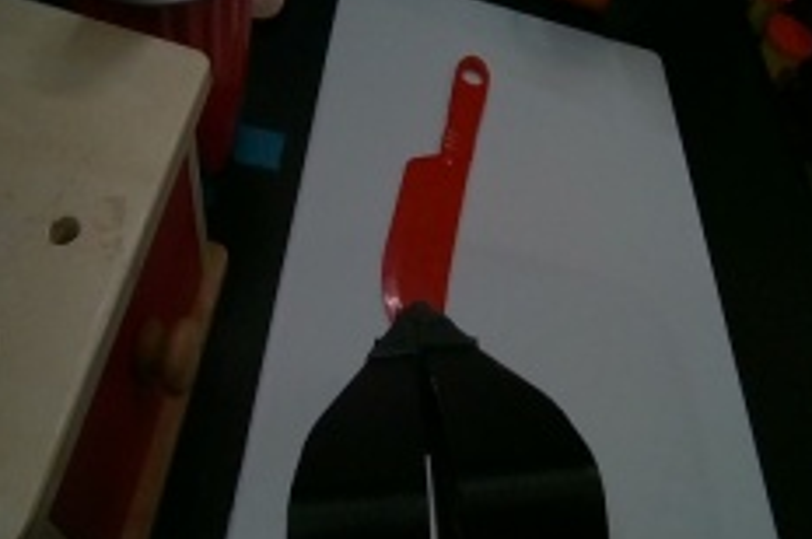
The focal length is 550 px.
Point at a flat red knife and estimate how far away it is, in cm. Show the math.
Pixel: (428, 183)
Edges: (405, 181), (463, 193)
Span in the image = √((463 - 405)² + (193 - 181)²) = 59 px
Physical span ≈ 3.7 cm
Depth = focal length × physical span / span in the image = 550 × 3.7 / 59 = 34.5 cm
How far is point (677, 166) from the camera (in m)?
0.412
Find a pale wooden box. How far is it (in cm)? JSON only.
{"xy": [61, 218], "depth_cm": 16.9}
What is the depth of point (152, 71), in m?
0.202
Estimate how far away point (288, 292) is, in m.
0.300
